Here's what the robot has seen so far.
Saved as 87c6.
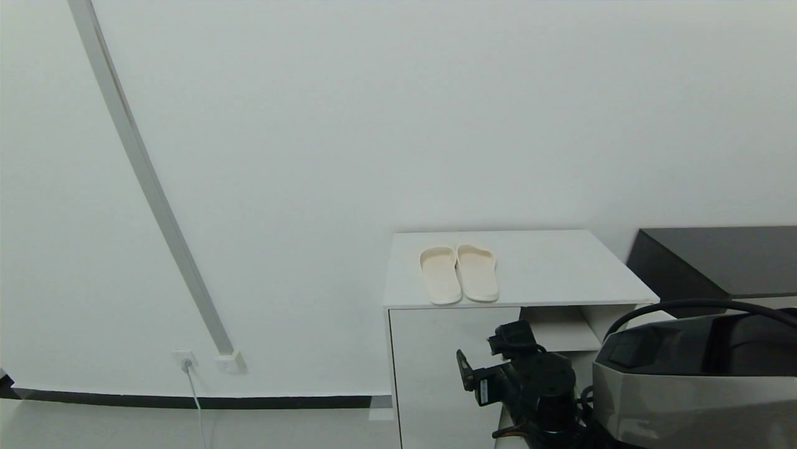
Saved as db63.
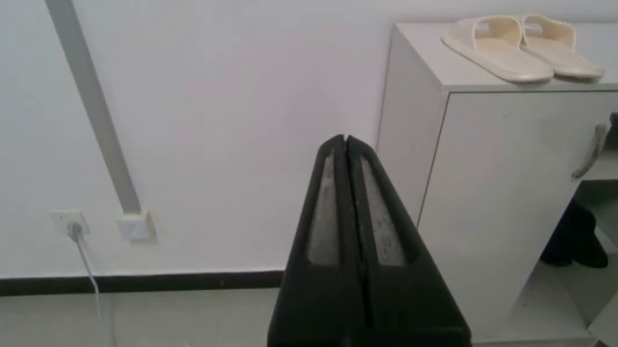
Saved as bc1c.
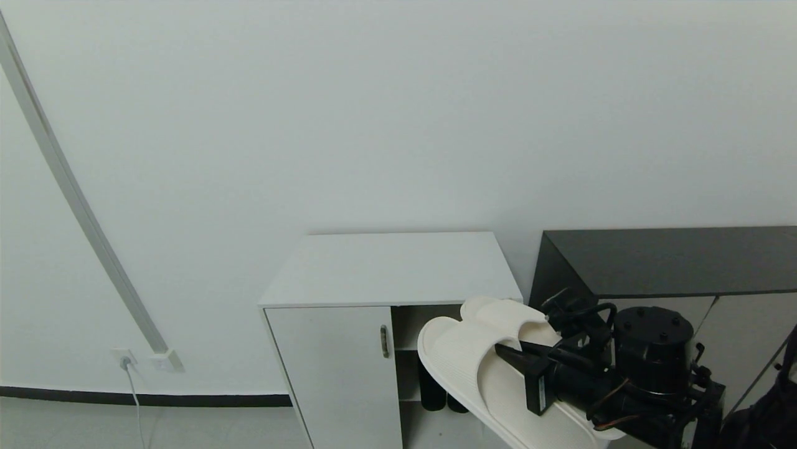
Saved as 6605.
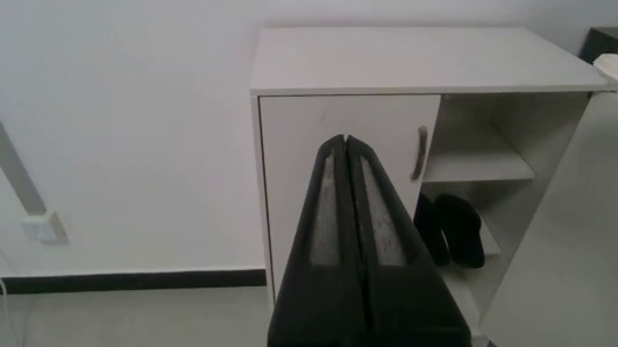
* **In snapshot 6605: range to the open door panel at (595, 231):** 65.8 cm.
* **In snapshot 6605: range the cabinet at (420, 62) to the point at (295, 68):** 20.4 cm.
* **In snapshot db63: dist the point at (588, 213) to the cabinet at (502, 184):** 44.0 cm.
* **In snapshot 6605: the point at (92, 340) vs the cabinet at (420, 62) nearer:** The cabinet at (420, 62).
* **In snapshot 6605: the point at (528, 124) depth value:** 77.8 cm.
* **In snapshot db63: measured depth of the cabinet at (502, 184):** 63.1 cm.
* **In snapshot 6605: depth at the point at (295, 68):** 57.4 cm.
